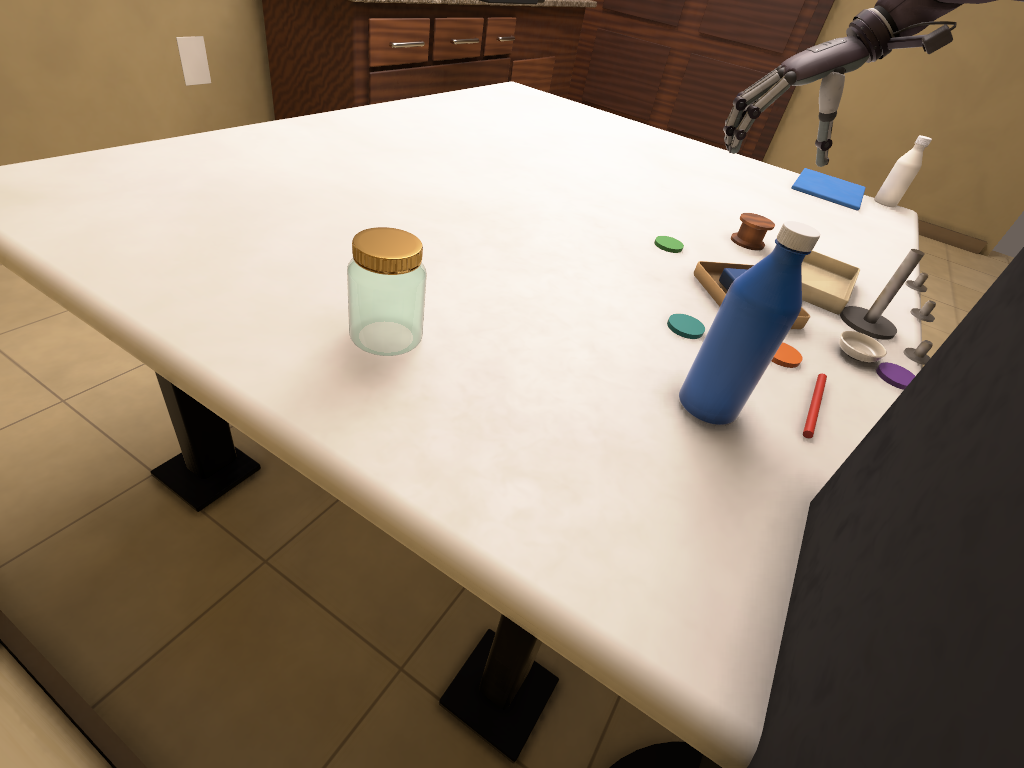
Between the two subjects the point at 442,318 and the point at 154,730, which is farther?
the point at 154,730

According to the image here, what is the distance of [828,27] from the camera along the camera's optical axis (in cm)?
359.8

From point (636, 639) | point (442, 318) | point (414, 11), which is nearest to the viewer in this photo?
point (636, 639)

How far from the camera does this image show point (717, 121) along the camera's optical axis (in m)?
4.125

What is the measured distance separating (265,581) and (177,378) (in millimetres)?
763

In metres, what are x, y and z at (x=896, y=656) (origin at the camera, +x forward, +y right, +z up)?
(0.283, 0.202, -0.143)

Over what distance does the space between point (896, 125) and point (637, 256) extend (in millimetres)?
3879

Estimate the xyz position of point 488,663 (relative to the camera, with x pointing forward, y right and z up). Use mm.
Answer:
(992, -43, -514)

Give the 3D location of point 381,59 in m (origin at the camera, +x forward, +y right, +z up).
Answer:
(2.383, -0.576, 1.432)

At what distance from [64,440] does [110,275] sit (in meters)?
0.985

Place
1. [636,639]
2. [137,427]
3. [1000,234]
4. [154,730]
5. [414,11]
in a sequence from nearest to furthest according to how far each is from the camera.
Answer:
1. [636,639]
2. [154,730]
3. [137,427]
4. [414,11]
5. [1000,234]

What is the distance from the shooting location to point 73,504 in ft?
4.121

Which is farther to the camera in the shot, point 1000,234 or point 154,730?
point 1000,234

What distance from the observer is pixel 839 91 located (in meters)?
0.722

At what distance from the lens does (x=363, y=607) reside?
118.5cm

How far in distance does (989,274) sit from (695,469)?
4.139m

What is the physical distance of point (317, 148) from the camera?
1139 mm

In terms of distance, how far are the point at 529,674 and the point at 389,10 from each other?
8.482 feet

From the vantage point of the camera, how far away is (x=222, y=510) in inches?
51.47

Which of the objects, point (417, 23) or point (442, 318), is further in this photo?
point (417, 23)

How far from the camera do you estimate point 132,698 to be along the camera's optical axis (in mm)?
989

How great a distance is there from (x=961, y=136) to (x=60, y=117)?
16.023ft

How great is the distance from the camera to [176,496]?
1.316 metres
